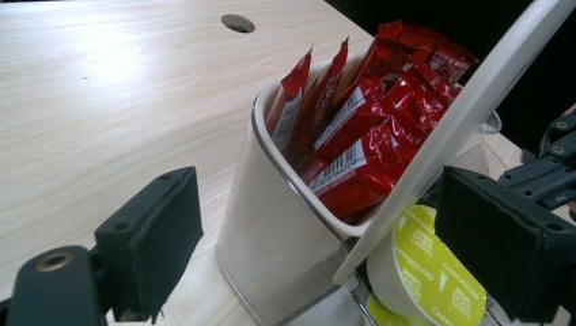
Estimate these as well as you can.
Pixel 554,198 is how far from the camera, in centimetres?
approx. 15.9 centimetres
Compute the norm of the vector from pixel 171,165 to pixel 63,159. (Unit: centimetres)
approx. 7.7 centimetres
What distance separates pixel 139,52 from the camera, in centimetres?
approx. 31.9 centimetres
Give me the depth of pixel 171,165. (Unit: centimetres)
approx. 24.7 centimetres
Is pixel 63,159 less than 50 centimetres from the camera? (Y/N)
Y
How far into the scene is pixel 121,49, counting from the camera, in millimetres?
approx. 312 millimetres
